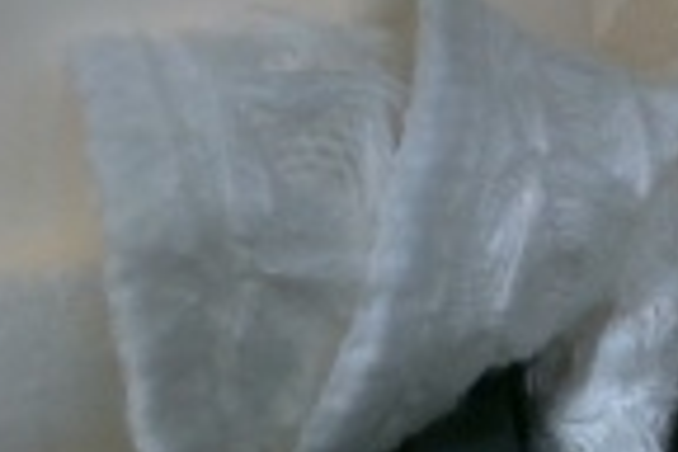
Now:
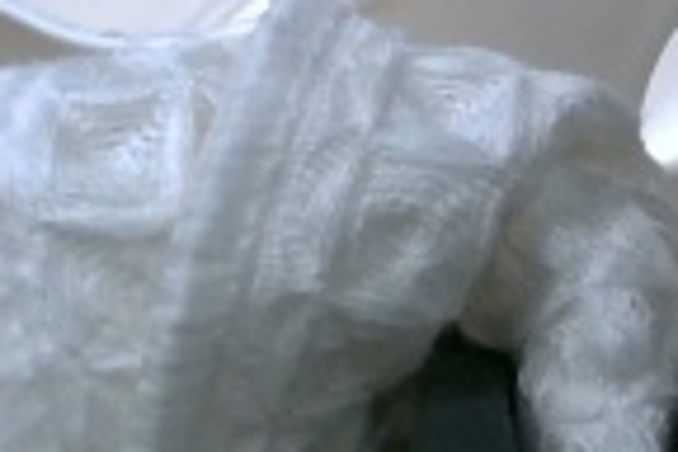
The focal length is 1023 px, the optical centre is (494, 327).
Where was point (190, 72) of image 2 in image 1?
moved
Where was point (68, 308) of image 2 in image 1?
moved
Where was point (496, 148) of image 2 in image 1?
moved
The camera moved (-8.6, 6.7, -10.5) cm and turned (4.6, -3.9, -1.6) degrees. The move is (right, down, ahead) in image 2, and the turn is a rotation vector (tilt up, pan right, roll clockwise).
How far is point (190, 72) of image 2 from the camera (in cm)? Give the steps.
In image 1: it moved, so can't triangulate
Estimated depth ≈ 8.7 cm
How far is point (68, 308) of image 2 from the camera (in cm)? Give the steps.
In image 1: it moved, so can't triangulate
Estimated depth ≈ 8.4 cm
